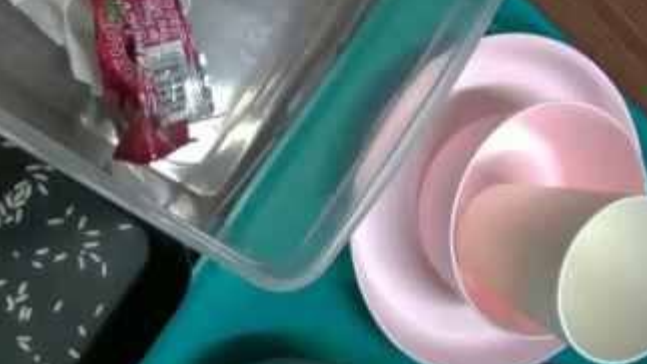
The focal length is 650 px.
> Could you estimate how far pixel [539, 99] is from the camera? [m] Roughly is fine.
Depth: 0.39 m.
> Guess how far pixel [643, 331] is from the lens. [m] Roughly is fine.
I'd estimate 0.32 m.
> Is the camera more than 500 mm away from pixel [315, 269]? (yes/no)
No
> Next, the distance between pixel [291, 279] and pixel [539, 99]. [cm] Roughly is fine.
Straight line: 22 cm.
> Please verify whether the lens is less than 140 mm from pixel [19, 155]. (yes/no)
No
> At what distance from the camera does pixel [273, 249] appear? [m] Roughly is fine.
The depth is 0.26 m.
